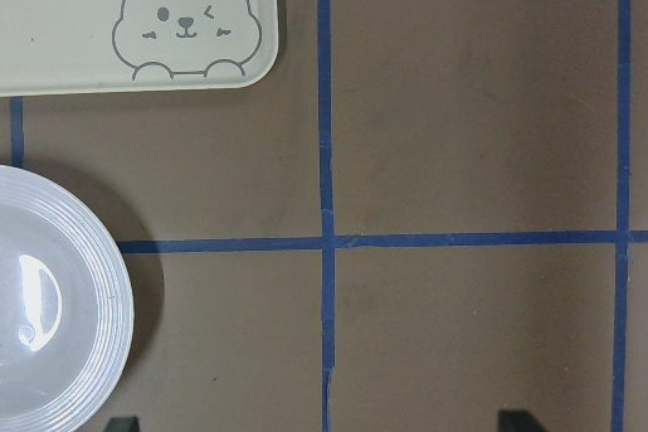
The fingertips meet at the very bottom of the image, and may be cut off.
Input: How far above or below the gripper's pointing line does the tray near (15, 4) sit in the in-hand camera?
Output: 0.188 m up
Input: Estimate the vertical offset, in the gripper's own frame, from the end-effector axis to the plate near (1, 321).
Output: 0.062 m down
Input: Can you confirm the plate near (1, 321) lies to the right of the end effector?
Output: Nope
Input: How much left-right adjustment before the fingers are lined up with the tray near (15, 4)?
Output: 0.212 m left
